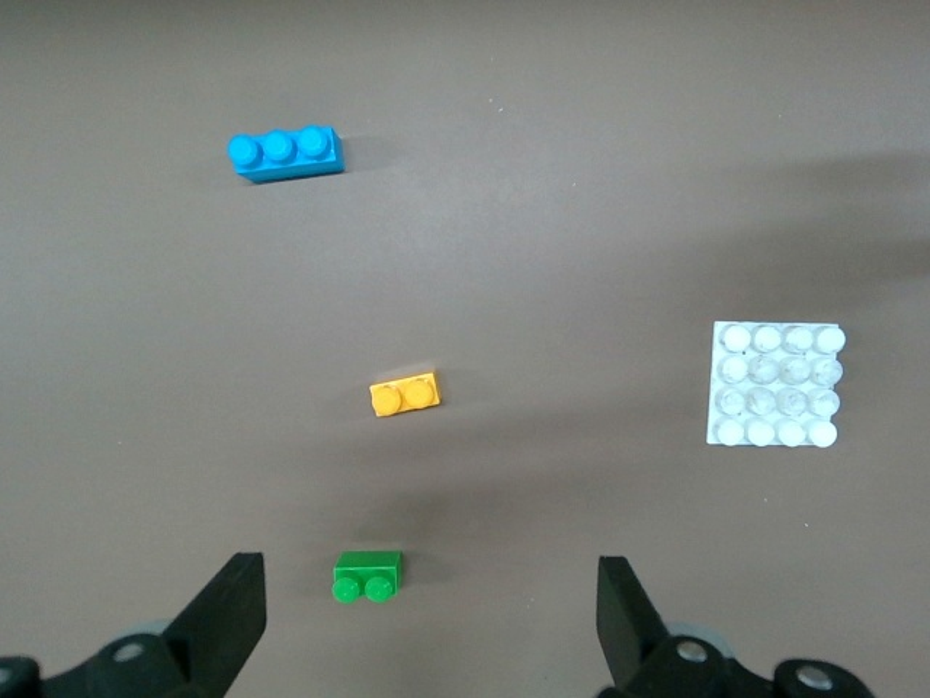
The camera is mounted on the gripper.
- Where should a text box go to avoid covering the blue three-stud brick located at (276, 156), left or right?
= right
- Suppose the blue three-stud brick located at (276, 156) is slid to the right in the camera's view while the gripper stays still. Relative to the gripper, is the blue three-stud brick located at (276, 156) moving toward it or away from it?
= toward it
